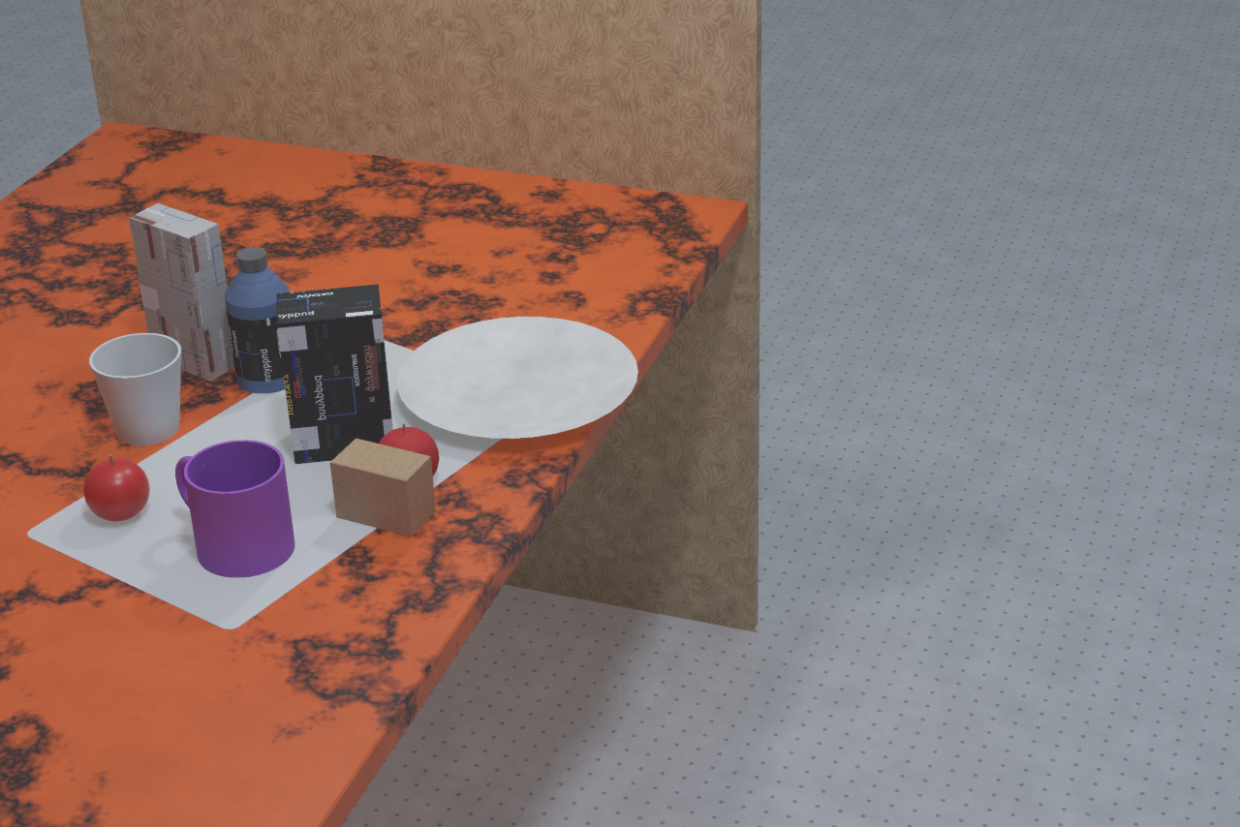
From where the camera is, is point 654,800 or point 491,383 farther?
point 654,800

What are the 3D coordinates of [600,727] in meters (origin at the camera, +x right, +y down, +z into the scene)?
(-0.026, 0.405, 2.718)

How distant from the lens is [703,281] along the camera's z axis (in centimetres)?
241.7

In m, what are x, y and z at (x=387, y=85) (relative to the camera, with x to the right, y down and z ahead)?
(-0.292, -0.410, 2.638)

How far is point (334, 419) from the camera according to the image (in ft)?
6.73

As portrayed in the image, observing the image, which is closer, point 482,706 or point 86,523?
point 86,523

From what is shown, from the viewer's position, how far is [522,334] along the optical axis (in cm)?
225.3

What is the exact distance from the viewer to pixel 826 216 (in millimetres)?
3968

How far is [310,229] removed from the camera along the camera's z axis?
2.52 m

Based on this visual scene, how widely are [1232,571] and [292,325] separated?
155.5 cm

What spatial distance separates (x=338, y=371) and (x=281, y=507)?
17.8 cm

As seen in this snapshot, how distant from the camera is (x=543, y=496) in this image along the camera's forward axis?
6.599 feet

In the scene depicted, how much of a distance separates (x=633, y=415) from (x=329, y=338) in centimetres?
81.9

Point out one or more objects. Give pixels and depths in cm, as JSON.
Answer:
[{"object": "plate", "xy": [517, 377], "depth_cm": 219.6}]

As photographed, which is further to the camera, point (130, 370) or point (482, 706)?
point (482, 706)

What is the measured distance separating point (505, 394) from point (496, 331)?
0.11 meters

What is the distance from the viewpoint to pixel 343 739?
5.625 ft

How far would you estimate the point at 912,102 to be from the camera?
441.8cm
